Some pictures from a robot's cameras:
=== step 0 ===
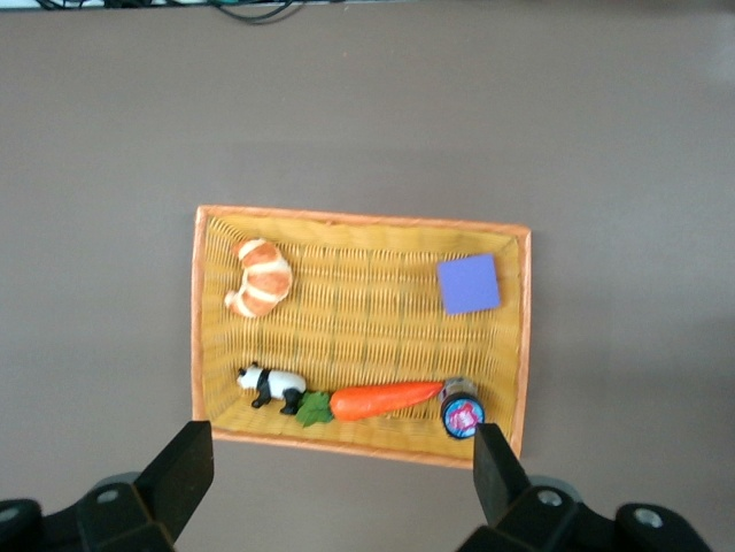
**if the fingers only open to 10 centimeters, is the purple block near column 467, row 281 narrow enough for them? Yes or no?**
yes

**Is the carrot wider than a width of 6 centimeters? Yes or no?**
no

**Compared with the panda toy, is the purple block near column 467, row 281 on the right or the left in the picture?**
right

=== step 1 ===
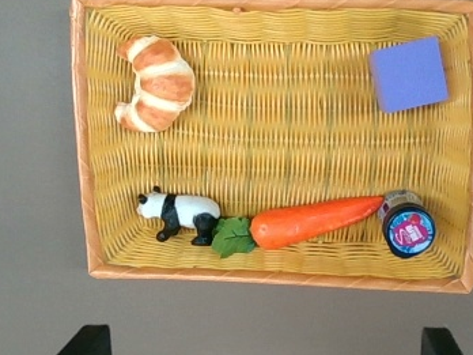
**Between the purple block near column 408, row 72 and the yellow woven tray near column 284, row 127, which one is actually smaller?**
the purple block

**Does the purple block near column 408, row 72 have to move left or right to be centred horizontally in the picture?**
left

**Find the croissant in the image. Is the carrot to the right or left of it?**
right

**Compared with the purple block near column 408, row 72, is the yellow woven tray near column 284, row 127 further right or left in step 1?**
left

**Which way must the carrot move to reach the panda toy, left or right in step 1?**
left

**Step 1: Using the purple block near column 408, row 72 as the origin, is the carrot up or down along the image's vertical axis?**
down

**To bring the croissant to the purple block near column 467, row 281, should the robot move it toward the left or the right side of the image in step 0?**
right

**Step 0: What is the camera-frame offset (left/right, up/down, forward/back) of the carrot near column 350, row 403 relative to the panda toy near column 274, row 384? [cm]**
9.7 centimeters right, then 2.1 centimeters down, then 0.8 centimeters back

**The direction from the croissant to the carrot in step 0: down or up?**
down

